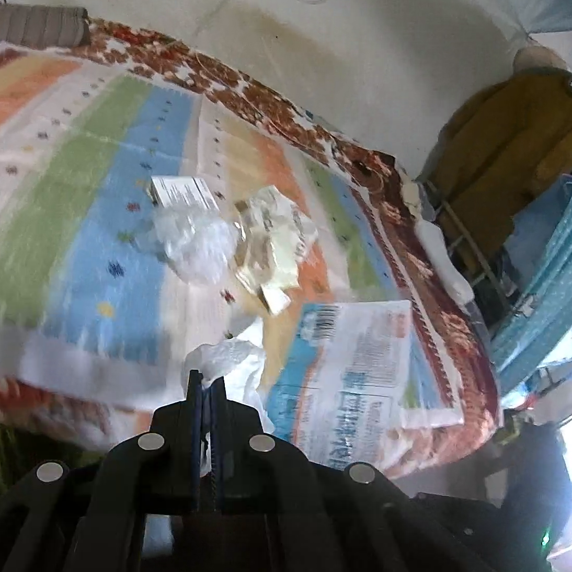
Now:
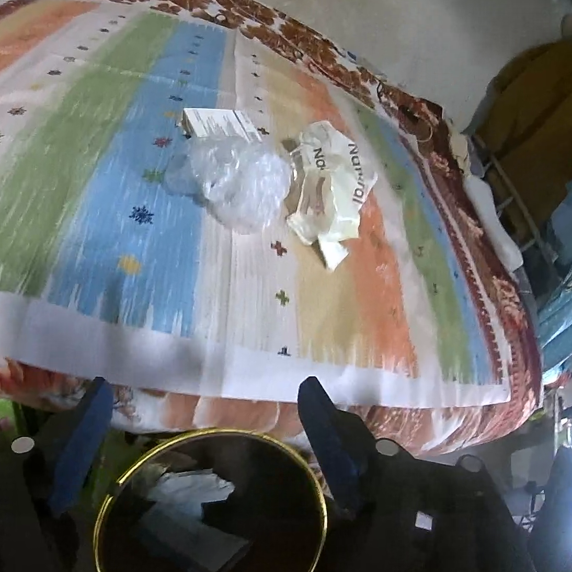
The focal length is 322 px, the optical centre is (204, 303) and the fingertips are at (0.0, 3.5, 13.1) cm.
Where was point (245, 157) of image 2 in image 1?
[199, 223]
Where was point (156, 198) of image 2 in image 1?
[127, 256]
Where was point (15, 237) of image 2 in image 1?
[14, 282]
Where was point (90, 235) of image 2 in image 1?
[75, 285]
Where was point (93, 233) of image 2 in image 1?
[77, 284]
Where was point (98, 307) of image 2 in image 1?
[82, 341]
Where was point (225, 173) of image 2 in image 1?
[183, 237]
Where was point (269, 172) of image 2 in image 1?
[218, 235]
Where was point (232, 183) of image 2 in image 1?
[189, 245]
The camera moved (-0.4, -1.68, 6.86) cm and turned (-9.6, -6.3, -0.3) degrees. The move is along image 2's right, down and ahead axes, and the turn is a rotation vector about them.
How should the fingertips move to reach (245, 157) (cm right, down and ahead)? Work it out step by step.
In image 1: (199, 223)
Lens distortion: too large to triangulate
Depth ≈ 27.2 cm
Right of the camera ≈ 3.8 cm
Down from the camera ≈ -13.4 cm
From the fingertips = (right, down, depth) − fingertips = (3.8, -13.4, 27.2) − (0.0, 3.5, 13.1) = (3.8, -16.9, 14.1) cm
If I closed now, would that point be between the fingertips? no
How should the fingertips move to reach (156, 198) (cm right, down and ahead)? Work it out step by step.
In image 1: (127, 256)
Lens distortion: small
Corrected for the turn = (127, 256) rotated by (9.6, 6.3, 0.3) degrees = (162, 200)
Parallax in x = 162 − 156 = 6 px, too small to triangulate
Depth ≈ 30.4 cm
Right of the camera ≈ -4.8 cm
Down from the camera ≈ -10.3 cm
From the fingertips = (right, down, depth) − fingertips = (-4.8, -10.3, 30.4) − (0.0, 3.5, 13.1) = (-4.8, -13.8, 17.3) cm
If I closed now, would that point be between the fingertips? no
